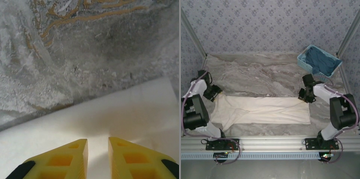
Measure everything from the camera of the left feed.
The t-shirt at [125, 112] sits 1.1 in from the gripper's fingertips.
